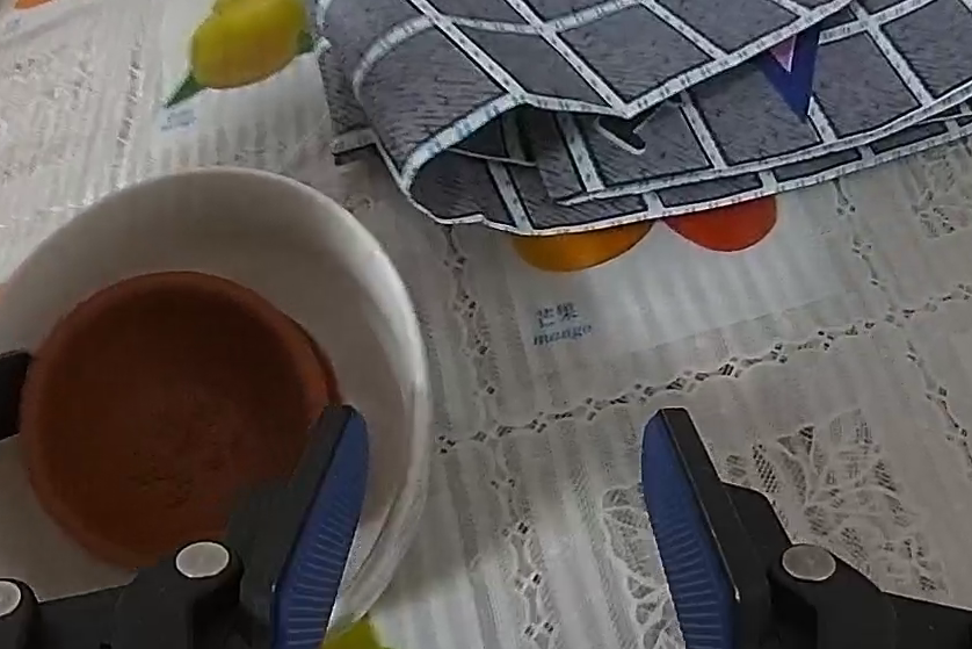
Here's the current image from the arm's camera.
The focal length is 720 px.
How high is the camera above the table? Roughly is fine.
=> The lens's height over the table is 7 inches.
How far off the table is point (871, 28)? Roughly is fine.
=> Measured up from the table, point (871, 28) is at 1 inch.
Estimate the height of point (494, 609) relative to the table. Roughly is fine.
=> Relative to the table, the height of point (494, 609) is 0 inches.
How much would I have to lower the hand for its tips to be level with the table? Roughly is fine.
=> To bring its tips level with the table, the hand must descend 2 inches.
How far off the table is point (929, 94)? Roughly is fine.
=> Measured up from the table, point (929, 94) is at 1 inch.
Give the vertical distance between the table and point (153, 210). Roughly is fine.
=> Point (153, 210) is 2 inches above the table.
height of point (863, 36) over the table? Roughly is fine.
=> Measured up from the table, point (863, 36) is at 1 inch.
